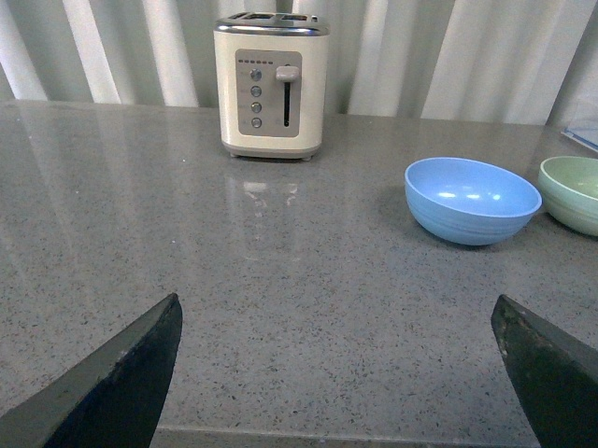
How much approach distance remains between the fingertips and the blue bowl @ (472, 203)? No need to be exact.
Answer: 31 centimeters
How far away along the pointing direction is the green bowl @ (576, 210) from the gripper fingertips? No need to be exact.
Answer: 27 centimeters
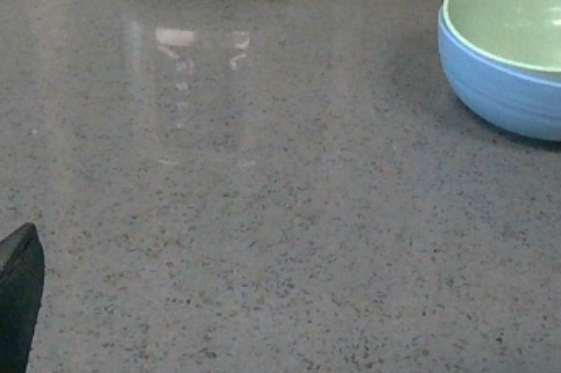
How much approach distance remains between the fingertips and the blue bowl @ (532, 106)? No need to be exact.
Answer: 23 centimeters
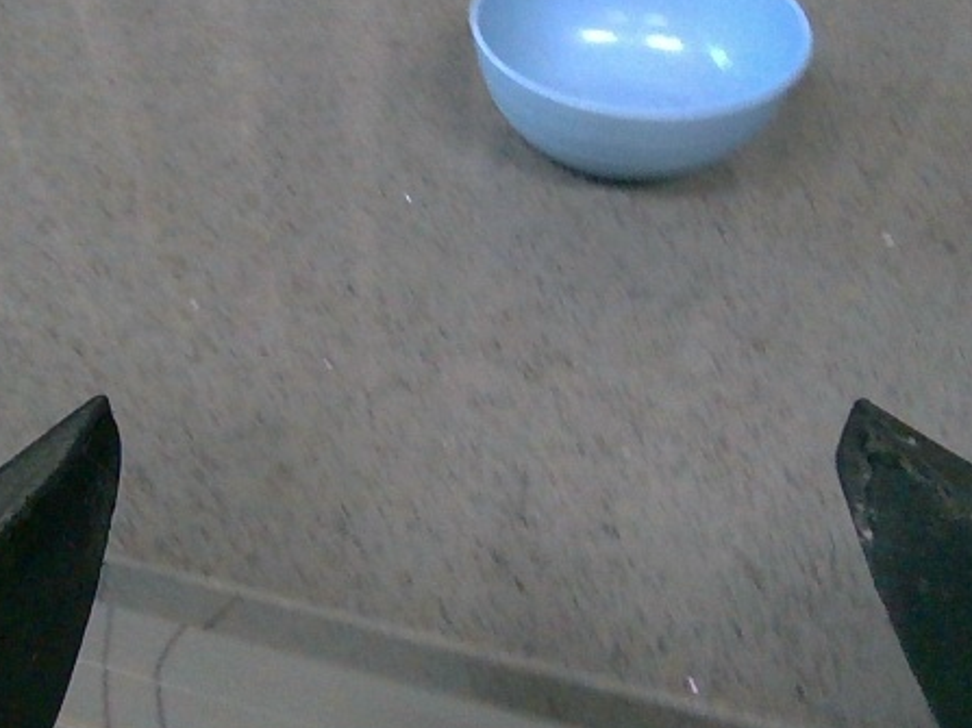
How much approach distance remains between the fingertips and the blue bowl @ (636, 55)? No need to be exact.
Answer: 32 centimeters
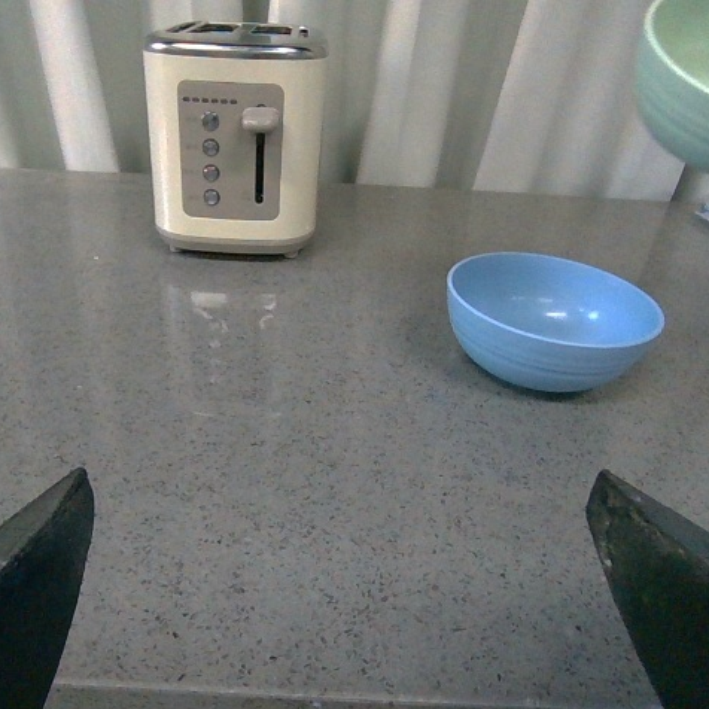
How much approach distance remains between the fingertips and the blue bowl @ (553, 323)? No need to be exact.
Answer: 31 centimeters
